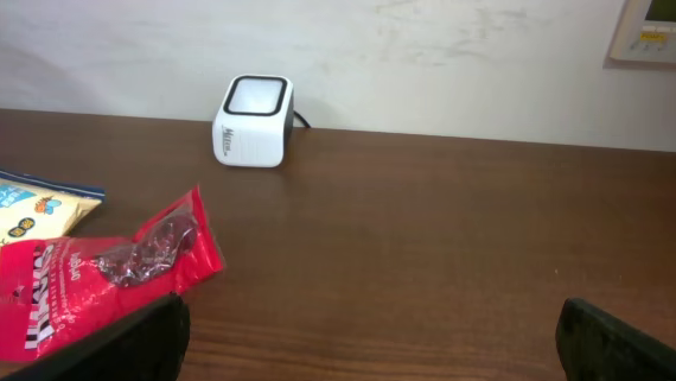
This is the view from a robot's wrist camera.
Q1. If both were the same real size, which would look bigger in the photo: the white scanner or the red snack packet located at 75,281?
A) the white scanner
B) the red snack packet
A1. B

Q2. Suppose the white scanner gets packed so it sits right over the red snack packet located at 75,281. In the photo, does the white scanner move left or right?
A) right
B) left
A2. B

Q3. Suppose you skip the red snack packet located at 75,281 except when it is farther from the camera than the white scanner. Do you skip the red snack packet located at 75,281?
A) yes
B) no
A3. A

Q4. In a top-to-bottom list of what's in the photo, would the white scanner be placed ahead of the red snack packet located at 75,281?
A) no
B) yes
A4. B

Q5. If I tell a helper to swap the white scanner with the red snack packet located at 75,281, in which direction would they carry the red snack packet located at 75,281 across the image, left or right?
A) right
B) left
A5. A

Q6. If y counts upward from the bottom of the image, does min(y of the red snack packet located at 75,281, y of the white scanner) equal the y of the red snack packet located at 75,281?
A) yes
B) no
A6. A

